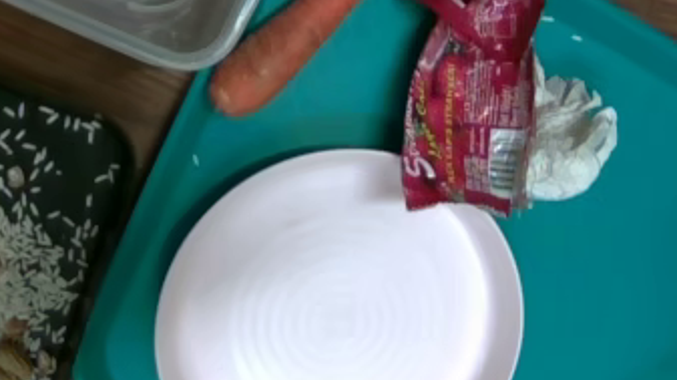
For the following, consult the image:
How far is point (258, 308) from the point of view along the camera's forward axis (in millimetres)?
332

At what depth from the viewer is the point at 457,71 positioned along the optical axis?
0.320 m

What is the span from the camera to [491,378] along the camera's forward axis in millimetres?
354

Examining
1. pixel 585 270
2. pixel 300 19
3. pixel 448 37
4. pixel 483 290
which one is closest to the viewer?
pixel 300 19

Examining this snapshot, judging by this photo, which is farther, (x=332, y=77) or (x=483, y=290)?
(x=483, y=290)

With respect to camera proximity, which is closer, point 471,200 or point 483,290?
point 471,200

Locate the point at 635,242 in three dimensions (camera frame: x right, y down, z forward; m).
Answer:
(0.166, 0.029, 0.380)

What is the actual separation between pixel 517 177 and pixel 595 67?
9.0cm

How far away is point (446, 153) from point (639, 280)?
156 mm

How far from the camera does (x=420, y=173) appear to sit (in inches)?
12.08

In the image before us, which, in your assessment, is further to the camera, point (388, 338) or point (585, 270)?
point (585, 270)

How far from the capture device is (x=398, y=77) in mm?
334

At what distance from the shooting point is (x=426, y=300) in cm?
34.9

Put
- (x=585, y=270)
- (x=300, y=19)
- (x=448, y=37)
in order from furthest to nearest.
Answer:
1. (x=585, y=270)
2. (x=448, y=37)
3. (x=300, y=19)

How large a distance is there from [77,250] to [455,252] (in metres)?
0.191

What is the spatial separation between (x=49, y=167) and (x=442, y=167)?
0.187 m

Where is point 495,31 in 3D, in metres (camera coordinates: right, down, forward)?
(0.072, -0.073, 0.307)

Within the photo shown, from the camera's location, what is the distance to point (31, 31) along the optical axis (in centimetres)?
29.6

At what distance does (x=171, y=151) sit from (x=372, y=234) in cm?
10.9

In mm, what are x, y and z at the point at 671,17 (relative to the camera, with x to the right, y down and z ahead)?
(179, -93, 364)

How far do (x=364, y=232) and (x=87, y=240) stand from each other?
0.138 meters

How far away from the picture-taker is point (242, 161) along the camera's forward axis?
1.063 ft

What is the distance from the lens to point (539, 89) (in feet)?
1.028
